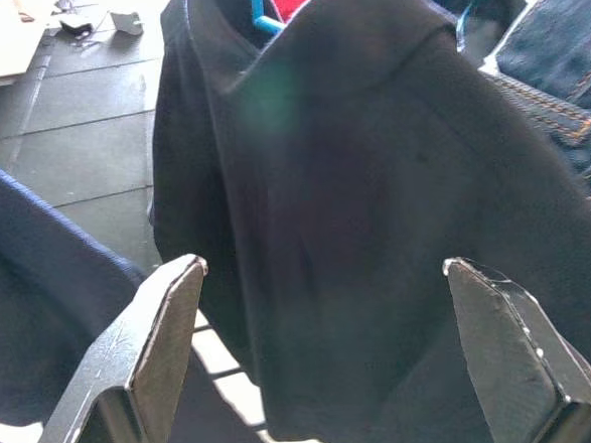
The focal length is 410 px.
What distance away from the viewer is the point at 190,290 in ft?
0.328

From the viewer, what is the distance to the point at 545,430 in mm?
69

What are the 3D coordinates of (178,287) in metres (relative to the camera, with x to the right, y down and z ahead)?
(-0.026, 0.015, 0.092)

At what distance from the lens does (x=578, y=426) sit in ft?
0.213

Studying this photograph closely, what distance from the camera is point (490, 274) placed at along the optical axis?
9.5cm

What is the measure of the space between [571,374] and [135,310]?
80 mm

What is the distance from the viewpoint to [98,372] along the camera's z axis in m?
0.071

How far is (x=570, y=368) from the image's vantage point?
0.069m

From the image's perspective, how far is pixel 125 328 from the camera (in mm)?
79

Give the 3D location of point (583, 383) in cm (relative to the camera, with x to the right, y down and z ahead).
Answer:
(4.7, 2.7, 6.7)

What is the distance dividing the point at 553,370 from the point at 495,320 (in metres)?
0.018

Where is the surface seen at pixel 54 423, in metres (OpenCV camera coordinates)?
(-0.036, 0.030, 0.063)

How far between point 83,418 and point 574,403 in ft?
0.252

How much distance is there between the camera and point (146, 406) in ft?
0.241

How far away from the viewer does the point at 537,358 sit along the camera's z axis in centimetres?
7.2
